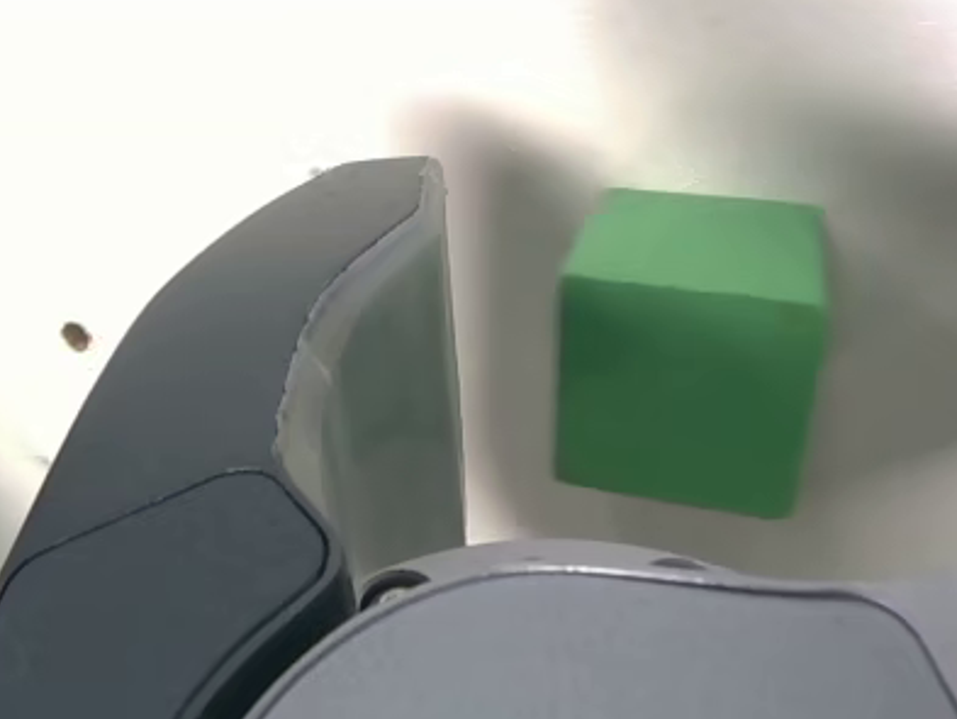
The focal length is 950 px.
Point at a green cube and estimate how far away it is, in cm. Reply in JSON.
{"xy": [690, 296], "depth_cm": 14.3}
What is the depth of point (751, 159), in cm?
17.1
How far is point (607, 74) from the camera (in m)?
0.173
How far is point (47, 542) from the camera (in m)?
0.072
